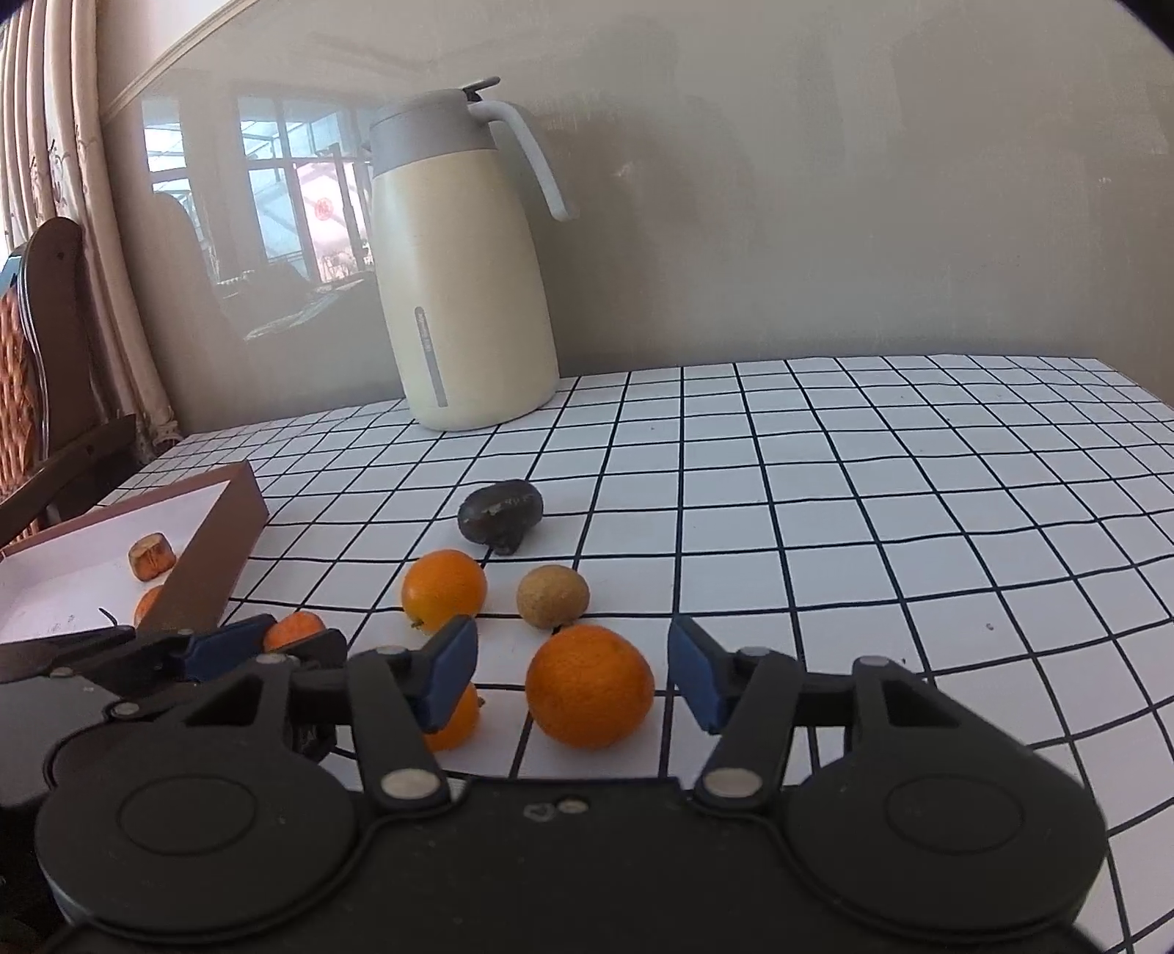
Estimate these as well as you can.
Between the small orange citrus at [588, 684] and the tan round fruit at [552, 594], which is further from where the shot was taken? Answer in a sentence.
Checking the tan round fruit at [552, 594] against the small orange citrus at [588, 684], the farther from the camera turns out to be the tan round fruit.

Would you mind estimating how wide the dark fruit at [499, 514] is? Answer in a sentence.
The physical width of the dark fruit at [499, 514] comes out to 0.031 m.

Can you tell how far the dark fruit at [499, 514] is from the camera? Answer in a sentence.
The camera depth at the dark fruit at [499, 514] is 0.250 m.

